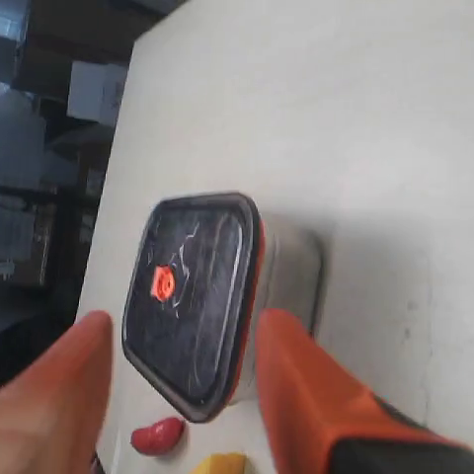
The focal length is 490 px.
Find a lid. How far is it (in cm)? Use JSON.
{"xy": [201, 246], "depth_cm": 37.1}
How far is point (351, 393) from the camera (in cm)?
8.1
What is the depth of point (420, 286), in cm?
27.7
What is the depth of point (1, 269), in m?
2.216
